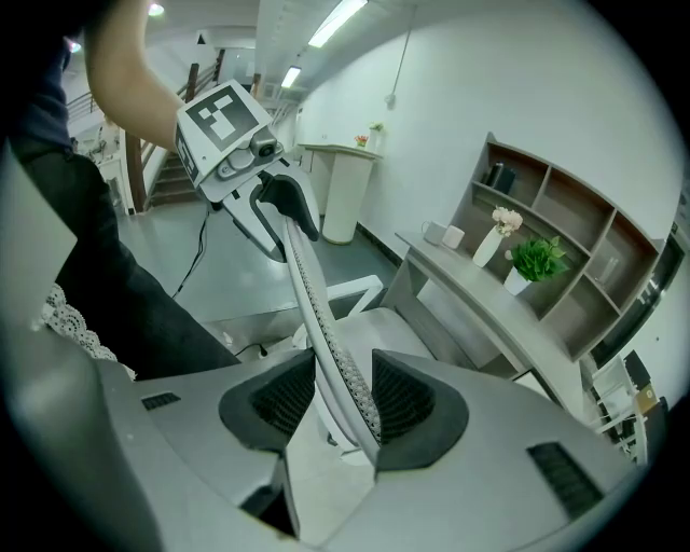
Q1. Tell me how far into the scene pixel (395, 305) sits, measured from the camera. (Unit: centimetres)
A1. Close to 98.9 centimetres.

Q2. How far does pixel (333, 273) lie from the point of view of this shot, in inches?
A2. It's about 42.5 inches away.

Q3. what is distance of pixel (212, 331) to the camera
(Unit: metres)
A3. Roughly 0.622 metres from the viewpoint.

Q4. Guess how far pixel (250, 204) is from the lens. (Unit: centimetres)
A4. Maybe 15.3 centimetres.

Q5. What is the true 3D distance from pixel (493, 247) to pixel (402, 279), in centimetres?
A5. That's roughly 46.4 centimetres.

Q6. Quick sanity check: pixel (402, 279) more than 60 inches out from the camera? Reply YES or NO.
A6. NO

